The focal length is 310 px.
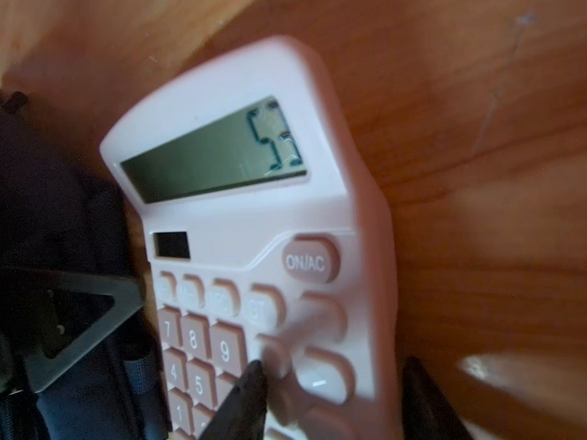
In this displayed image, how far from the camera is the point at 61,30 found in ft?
0.866

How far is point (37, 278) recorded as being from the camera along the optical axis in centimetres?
19.7

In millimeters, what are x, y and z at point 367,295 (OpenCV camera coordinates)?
(17, 16, 70)

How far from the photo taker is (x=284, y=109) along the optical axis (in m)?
0.069

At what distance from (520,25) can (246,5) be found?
9.4 cm

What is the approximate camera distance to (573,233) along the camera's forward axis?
6.0 cm

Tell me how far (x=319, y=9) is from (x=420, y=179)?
0.193 feet

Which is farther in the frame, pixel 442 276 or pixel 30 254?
pixel 30 254

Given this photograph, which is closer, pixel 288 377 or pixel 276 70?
pixel 276 70

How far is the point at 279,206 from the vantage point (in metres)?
0.082

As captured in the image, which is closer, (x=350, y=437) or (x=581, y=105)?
(x=581, y=105)

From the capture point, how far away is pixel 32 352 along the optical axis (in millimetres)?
203

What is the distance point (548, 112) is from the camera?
58 millimetres

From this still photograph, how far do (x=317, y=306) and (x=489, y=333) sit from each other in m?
0.046

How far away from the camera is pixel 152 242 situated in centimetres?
14.5

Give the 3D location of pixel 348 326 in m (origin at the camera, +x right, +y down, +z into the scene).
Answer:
(0.013, 0.023, 0.074)

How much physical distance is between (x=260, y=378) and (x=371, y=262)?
4.6 cm

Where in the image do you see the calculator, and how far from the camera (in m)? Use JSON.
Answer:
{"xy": [247, 225], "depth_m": 0.094}
